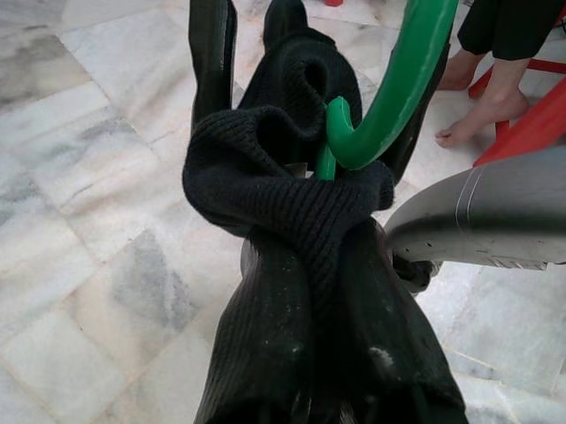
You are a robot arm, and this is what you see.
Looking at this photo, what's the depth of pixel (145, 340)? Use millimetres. 779 millimetres.
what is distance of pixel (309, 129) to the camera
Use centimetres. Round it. 9 centimetres.
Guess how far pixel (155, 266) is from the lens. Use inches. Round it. 33 inches.
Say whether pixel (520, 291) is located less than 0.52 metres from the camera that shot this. No.
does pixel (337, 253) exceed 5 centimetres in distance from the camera Yes.
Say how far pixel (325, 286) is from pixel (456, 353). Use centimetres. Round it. 86 centimetres.
